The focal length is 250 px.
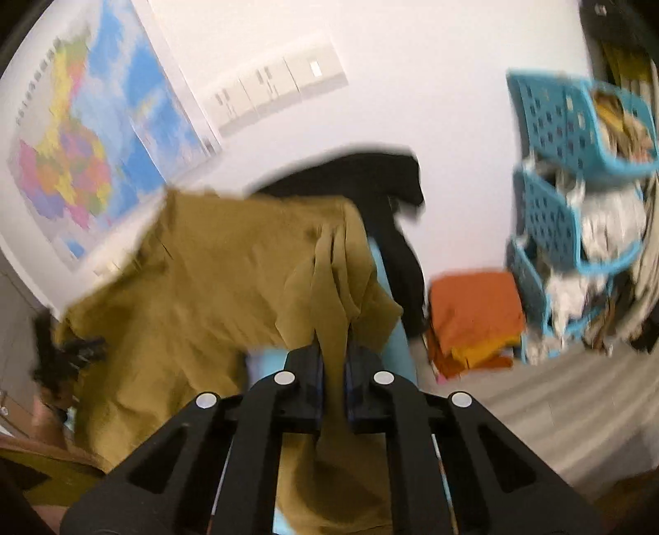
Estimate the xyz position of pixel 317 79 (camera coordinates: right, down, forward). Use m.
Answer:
(-0.025, -0.344, 0.360)

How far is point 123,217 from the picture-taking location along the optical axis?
519 mm

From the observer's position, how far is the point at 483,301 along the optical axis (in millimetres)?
615

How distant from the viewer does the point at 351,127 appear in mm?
426

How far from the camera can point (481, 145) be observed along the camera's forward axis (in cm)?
42.9

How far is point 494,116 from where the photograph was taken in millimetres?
380

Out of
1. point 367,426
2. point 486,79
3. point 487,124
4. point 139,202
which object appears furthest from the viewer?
point 139,202

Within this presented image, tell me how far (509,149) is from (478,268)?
35.7 centimetres

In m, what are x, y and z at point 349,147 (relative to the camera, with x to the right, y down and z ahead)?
(0.035, -0.241, 0.454)

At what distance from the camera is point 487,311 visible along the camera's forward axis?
0.599 m

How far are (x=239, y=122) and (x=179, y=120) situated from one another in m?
0.138

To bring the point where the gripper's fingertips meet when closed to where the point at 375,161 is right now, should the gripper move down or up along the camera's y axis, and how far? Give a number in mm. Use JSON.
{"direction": "up", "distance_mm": 242}

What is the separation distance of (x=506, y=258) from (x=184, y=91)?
3.026 feet

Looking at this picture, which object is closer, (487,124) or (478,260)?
(487,124)

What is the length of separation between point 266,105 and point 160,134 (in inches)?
9.81

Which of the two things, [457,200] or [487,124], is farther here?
[457,200]

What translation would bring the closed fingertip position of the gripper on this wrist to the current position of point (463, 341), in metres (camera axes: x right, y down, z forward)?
(0.348, 0.148, 0.466)

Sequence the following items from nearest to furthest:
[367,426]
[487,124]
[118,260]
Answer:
1. [367,426]
2. [487,124]
3. [118,260]

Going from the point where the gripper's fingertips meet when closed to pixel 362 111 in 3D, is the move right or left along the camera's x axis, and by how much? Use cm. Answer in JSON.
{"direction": "right", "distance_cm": 5.5}

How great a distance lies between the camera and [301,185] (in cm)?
41.1

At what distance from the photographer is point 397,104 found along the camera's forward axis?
15.40 inches

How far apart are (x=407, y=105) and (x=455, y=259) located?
421mm

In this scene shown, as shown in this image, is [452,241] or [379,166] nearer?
[379,166]

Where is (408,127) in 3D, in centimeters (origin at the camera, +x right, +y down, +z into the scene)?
(14.9, -28.0, 42.0)

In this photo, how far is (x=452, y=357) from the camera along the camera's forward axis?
624 mm

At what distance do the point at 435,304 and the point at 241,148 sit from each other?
24.05 inches

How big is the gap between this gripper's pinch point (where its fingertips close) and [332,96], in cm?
43.6
